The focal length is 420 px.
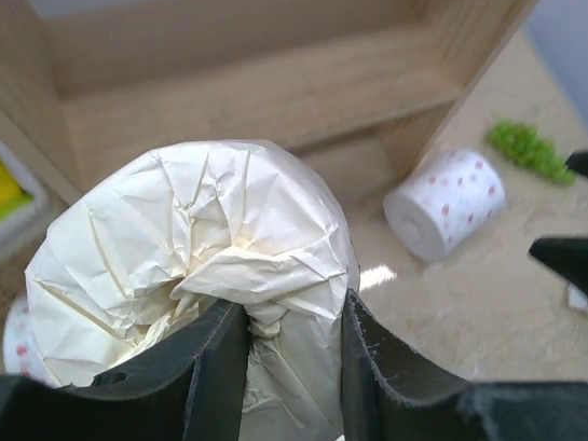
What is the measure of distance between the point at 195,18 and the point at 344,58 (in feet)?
0.509

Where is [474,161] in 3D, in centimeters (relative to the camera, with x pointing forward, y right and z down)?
(52.5, 23.1, -7.6)

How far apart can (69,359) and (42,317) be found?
0.015 m

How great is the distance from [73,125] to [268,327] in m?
0.329

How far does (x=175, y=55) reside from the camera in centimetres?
40.9

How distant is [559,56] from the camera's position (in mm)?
753

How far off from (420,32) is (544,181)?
35.9cm

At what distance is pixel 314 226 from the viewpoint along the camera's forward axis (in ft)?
0.420

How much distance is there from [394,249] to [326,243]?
1.572 feet

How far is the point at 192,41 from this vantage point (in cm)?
41.7

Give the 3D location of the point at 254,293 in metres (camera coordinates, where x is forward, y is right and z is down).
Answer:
(0.121, -0.011, 0.021)

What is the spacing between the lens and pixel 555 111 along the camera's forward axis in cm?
70.1

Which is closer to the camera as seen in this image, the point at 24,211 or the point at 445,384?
the point at 445,384

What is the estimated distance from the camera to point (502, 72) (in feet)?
2.365

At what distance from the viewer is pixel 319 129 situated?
1.291 ft

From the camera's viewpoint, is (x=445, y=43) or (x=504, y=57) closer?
(x=445, y=43)

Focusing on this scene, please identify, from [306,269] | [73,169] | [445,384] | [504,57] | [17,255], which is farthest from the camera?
[504,57]

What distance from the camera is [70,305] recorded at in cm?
13.0

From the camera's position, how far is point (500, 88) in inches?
27.84

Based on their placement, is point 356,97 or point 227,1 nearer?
point 356,97

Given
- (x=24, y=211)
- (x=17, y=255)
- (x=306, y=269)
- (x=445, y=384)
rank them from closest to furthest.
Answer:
(x=445, y=384) < (x=306, y=269) < (x=24, y=211) < (x=17, y=255)

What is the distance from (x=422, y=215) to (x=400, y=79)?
0.166m

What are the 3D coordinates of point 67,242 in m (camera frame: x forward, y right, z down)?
(0.129, -0.068, 0.006)
